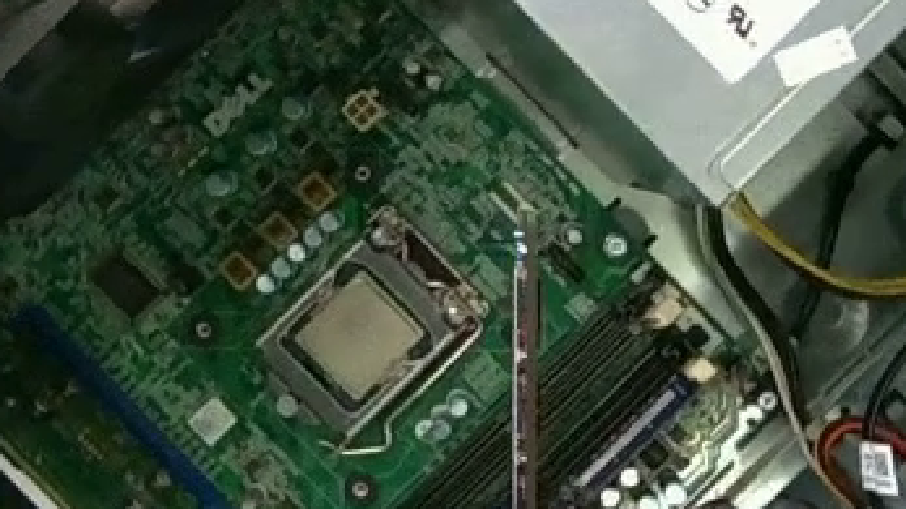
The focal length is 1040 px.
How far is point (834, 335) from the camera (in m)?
0.358
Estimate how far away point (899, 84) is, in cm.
35.7
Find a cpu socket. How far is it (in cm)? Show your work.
Position in the image: (392, 311)
Edges: (302, 400), (443, 260)
Size in pixels = sqrt((443 - 302)**2 + (400 - 260)**2) = 199 px
Actual size ~ 6.5 cm
Depth = focal length * actual size / size in pixels = 1040 * 6.5 / 199 = 34.0 cm
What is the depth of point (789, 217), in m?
0.356
